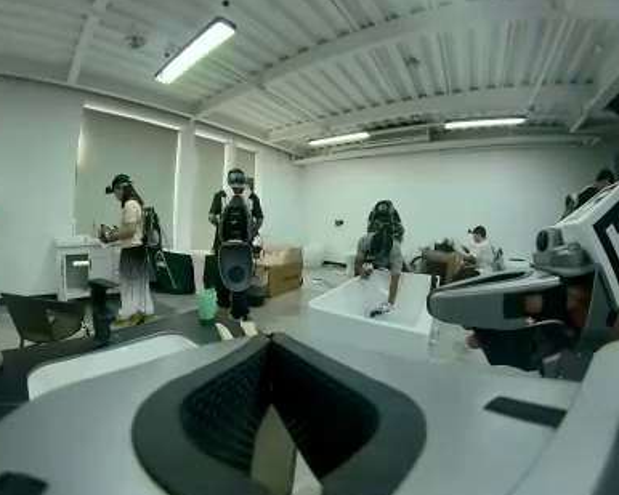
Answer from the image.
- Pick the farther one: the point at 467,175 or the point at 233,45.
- The point at 467,175.
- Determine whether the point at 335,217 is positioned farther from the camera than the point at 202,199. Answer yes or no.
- Yes.
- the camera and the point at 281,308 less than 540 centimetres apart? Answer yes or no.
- Yes.
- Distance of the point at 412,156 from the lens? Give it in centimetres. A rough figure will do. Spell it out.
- Four hundred fifty centimetres.
